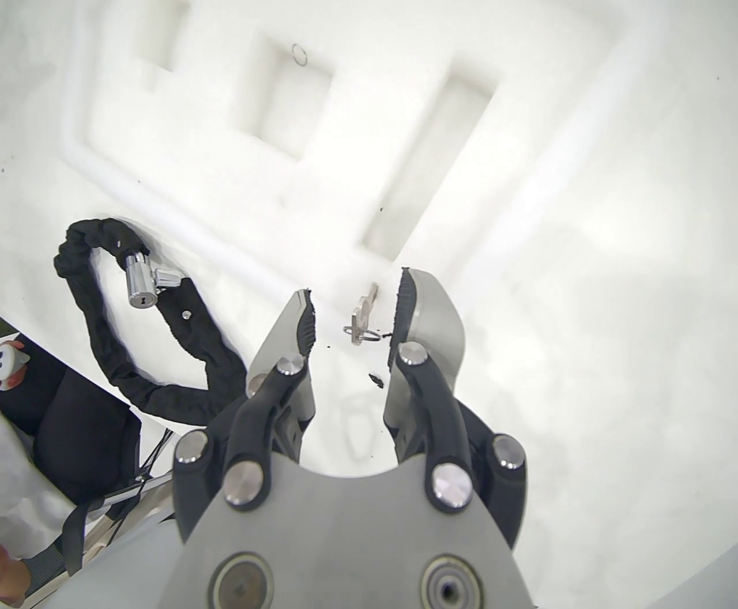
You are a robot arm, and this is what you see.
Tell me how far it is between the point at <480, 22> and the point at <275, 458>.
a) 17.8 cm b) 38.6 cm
a
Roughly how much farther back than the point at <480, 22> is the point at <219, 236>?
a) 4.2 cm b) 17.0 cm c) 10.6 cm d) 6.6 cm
d
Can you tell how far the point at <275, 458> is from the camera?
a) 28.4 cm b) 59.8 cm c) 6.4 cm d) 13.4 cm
c
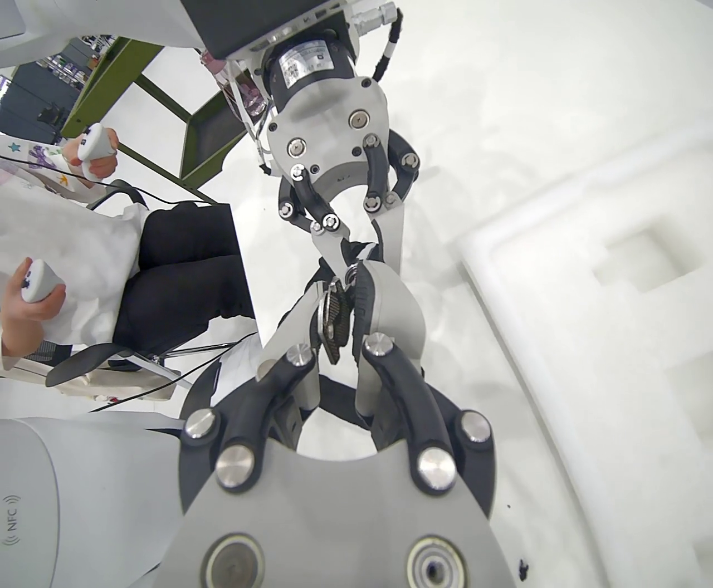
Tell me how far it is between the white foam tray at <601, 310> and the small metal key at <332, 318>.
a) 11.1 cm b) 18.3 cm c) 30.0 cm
b
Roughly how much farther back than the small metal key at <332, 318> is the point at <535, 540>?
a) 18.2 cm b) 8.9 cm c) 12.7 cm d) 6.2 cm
d
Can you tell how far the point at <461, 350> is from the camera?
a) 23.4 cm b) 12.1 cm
a
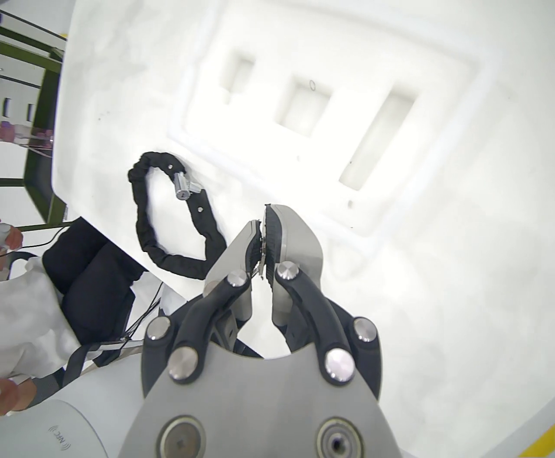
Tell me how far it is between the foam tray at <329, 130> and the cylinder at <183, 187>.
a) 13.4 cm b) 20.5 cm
b
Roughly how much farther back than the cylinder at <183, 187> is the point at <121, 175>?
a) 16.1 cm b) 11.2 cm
b
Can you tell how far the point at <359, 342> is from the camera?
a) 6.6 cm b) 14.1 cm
a
